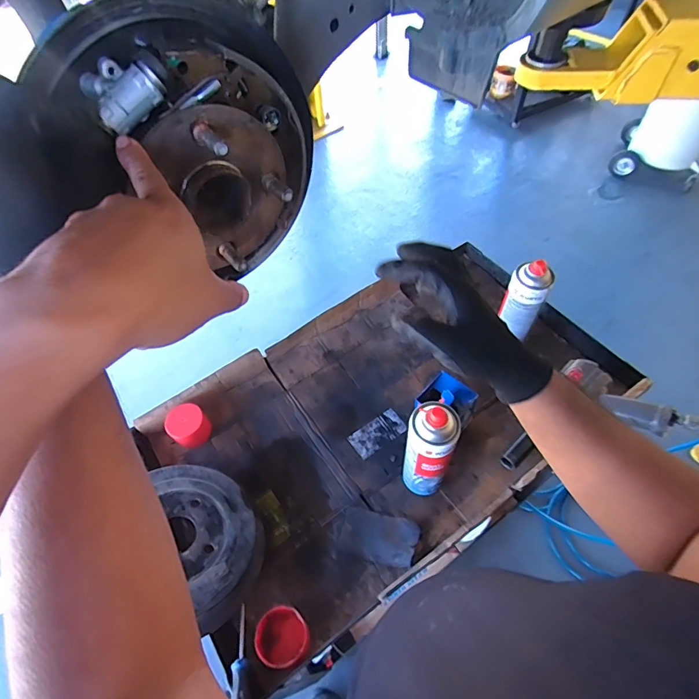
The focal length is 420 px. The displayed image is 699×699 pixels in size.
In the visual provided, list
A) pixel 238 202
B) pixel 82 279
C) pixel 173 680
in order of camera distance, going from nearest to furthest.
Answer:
pixel 82 279 < pixel 173 680 < pixel 238 202

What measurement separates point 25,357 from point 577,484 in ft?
1.411

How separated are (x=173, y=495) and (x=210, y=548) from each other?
0.101 metres

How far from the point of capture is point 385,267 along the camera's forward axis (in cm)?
41.8

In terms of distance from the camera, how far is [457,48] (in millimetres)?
498

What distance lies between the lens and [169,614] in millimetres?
234

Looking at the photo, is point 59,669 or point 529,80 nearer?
point 59,669

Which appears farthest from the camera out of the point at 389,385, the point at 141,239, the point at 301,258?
the point at 301,258

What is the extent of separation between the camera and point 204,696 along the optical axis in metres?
0.241

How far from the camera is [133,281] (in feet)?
0.620

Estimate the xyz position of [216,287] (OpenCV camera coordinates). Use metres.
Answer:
(-0.078, -0.037, 0.250)

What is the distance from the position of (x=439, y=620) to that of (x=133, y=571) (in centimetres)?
25.5

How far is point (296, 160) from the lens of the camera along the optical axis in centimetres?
39.6

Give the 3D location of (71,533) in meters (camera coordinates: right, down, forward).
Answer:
(-0.145, 0.096, 0.221)

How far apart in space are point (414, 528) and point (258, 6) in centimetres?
71.8

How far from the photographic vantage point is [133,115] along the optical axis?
0.290 metres

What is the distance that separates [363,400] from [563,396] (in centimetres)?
44.2

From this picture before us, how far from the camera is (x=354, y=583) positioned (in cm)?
62.0

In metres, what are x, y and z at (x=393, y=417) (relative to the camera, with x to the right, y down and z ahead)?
(0.079, 0.123, 0.770)

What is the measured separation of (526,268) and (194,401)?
0.616m

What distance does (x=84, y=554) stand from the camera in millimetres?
219

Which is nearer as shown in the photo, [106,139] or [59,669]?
[59,669]

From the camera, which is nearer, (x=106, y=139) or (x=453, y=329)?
(x=106, y=139)
